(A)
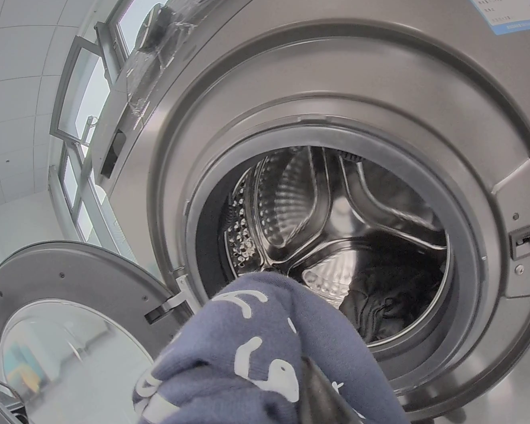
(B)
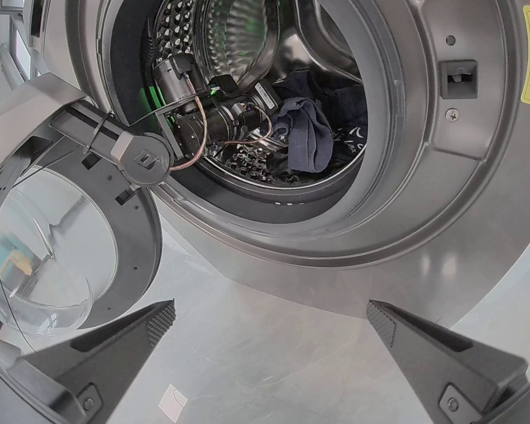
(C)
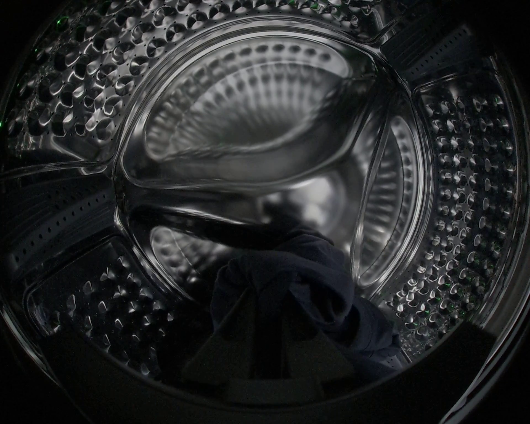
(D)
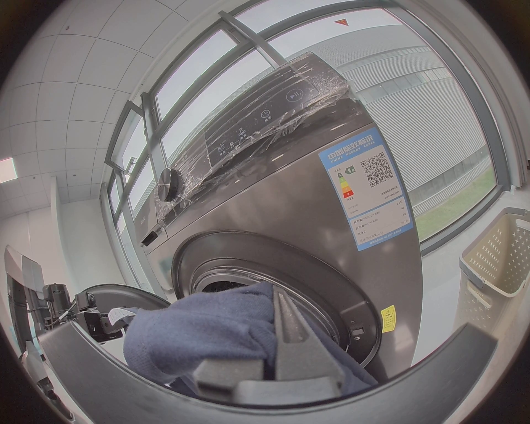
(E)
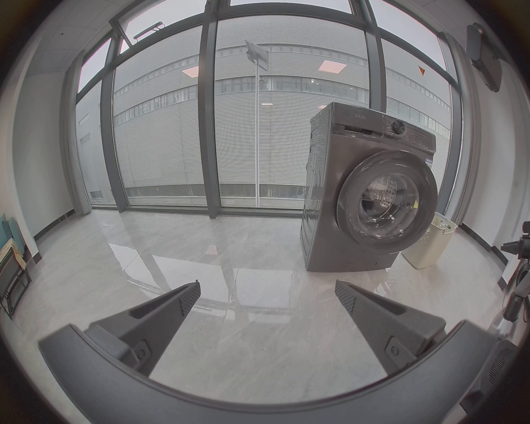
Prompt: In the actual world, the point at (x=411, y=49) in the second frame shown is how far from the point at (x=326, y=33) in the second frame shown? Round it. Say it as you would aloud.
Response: Thirty centimetres

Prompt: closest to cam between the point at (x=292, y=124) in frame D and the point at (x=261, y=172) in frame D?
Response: The point at (x=292, y=124) in frame D

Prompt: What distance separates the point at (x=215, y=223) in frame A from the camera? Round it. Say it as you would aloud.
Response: Twenty-six centimetres

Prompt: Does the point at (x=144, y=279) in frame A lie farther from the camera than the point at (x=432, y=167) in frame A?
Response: Yes

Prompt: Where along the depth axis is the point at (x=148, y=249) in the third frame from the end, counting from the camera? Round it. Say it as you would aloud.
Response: Seventeen centimetres

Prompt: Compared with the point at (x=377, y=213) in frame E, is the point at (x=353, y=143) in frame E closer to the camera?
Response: Yes

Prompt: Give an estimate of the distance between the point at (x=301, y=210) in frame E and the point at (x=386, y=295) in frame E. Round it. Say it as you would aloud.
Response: One hundred one centimetres

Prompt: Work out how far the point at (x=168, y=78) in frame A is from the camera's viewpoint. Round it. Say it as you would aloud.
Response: Nineteen centimetres

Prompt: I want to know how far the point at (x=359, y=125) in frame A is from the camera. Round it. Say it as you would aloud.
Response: Thirteen centimetres

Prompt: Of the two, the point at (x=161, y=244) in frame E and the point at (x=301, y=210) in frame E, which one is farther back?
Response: The point at (x=301, y=210) in frame E

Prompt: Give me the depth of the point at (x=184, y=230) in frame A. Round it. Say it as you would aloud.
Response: Twenty-six centimetres

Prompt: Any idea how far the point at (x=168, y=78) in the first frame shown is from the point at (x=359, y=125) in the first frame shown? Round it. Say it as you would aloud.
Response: Nineteen centimetres

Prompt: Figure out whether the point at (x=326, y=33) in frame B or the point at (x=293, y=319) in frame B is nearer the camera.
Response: The point at (x=326, y=33) in frame B

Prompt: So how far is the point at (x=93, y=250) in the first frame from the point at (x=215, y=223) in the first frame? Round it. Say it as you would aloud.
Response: Twenty centimetres

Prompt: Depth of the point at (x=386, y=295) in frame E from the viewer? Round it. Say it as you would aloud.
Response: Fifty-six centimetres

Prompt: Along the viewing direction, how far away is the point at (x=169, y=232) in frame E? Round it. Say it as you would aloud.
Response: One hundred ten centimetres

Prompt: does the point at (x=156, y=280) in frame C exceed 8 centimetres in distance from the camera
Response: Yes

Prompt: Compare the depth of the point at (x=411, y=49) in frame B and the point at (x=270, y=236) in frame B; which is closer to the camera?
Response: The point at (x=411, y=49) in frame B

